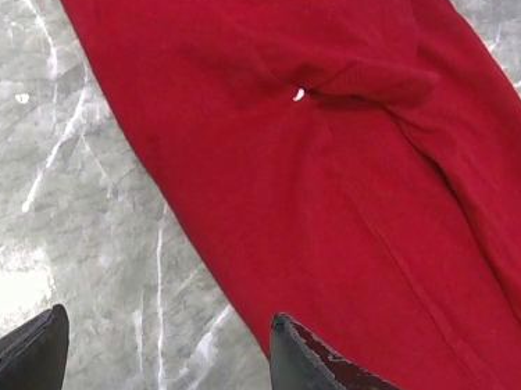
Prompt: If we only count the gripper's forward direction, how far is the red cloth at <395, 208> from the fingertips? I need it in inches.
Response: 6.7 inches

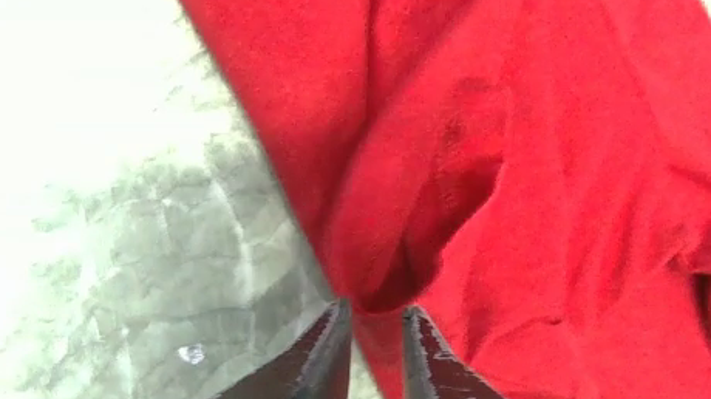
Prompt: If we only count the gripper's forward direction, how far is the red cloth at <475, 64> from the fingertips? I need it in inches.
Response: 4.1 inches

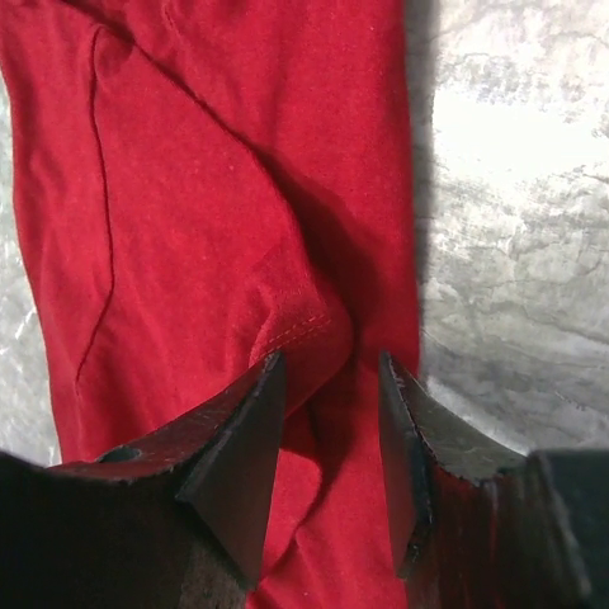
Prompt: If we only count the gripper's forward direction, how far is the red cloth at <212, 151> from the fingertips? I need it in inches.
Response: 2.8 inches

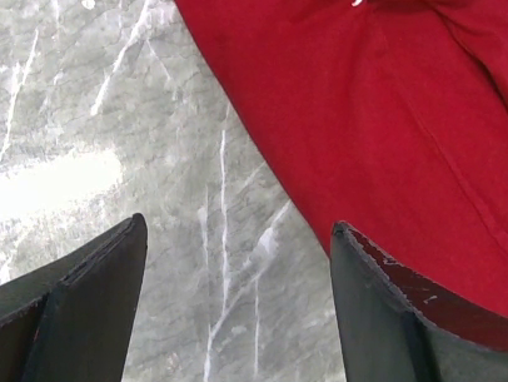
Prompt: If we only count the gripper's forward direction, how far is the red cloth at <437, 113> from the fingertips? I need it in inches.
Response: 6.5 inches

